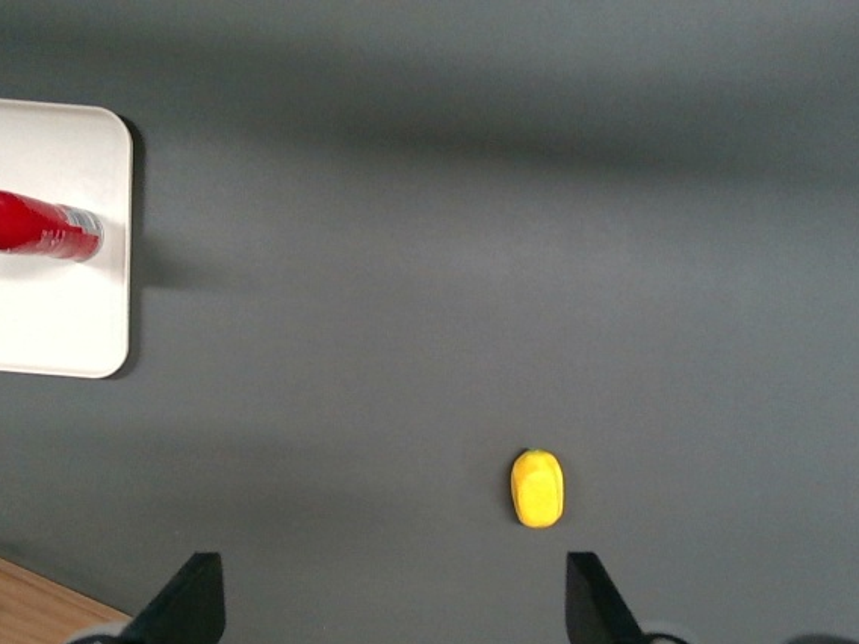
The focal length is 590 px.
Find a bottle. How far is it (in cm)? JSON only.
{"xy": [9, 222], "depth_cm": 45.7}
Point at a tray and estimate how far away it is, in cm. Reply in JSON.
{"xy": [15, 313], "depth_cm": 58.8}
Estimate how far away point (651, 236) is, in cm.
58.5
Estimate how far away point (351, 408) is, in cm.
60.3
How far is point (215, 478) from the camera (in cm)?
61.1
